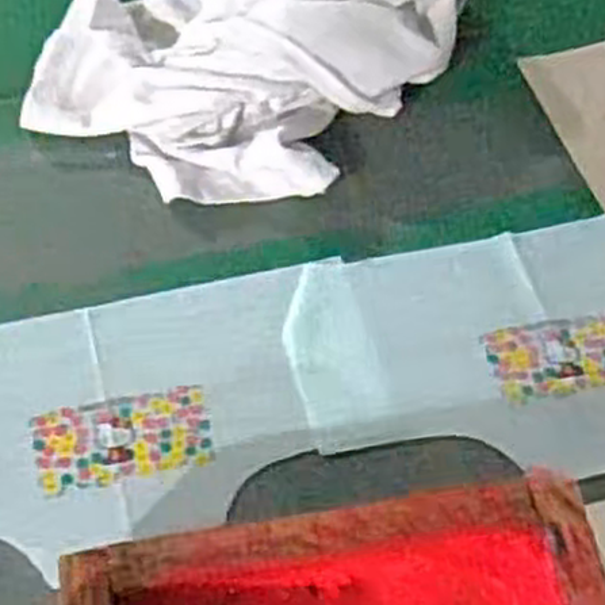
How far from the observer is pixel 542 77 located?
743 millimetres

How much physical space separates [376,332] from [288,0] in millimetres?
239

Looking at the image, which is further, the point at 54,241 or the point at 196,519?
the point at 54,241

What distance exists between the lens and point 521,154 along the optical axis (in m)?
0.718

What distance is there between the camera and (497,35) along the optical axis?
0.752 metres

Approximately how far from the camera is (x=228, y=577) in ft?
1.605

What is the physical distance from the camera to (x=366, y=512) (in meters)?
0.505

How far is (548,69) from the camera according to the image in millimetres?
744

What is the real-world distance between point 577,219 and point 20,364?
0.366 m

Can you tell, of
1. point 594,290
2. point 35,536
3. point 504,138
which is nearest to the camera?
point 35,536

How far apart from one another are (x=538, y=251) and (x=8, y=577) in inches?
14.72

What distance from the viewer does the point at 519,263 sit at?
25.81 inches

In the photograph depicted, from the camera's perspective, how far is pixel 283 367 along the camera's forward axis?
61.0 cm

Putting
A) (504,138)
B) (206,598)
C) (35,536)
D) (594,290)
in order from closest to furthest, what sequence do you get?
(206,598) < (35,536) < (594,290) < (504,138)

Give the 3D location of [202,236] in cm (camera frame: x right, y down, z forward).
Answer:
(-6.9, -4.6, 70.6)

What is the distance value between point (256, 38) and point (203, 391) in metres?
0.246

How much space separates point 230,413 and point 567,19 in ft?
1.465

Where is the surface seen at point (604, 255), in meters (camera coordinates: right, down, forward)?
(0.192, -0.030, 0.663)

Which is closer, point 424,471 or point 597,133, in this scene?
point 424,471

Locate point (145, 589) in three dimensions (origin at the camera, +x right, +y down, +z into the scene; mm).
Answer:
(-73, 133, 477)

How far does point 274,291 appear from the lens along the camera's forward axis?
638 mm

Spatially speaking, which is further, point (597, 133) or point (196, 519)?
point (597, 133)

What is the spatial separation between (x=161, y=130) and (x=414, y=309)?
20.7 cm
